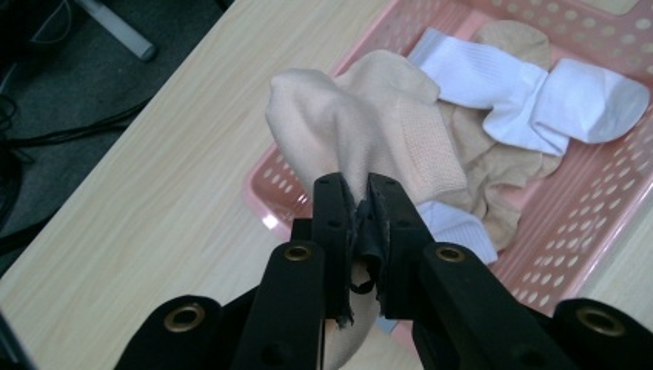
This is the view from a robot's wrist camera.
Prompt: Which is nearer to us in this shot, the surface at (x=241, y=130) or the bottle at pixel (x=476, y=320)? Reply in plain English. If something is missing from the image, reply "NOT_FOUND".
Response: NOT_FOUND

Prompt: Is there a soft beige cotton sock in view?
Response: Yes.

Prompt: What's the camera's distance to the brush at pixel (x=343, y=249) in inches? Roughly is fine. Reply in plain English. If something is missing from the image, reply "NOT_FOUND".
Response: NOT_FOUND

